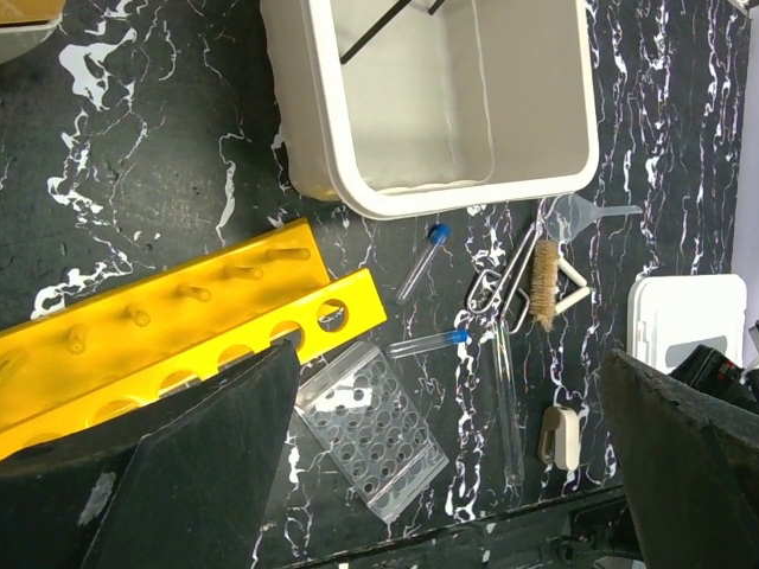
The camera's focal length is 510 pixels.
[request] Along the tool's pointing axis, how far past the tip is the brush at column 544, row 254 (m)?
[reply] 0.295 m
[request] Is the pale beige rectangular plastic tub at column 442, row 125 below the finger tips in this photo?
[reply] no
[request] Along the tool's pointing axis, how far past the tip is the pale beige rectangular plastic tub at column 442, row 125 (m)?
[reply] 0.338 m
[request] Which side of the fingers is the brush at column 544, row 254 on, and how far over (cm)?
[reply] right 9.9 cm
